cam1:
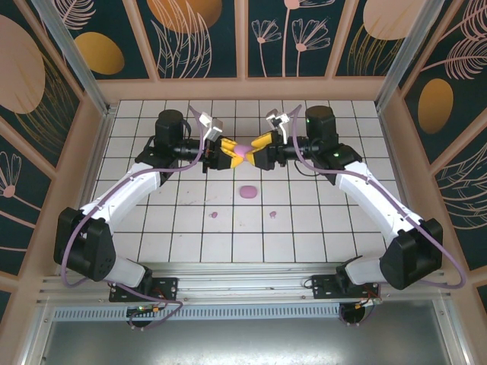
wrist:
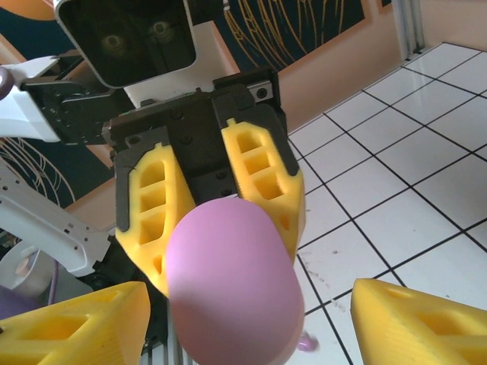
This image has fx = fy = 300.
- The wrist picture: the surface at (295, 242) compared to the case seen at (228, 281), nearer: The case seen at (228, 281)
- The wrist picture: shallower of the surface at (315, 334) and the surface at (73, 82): The surface at (73, 82)
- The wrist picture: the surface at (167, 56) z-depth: 4.8 inches
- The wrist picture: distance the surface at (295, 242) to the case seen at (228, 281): 1.3 inches
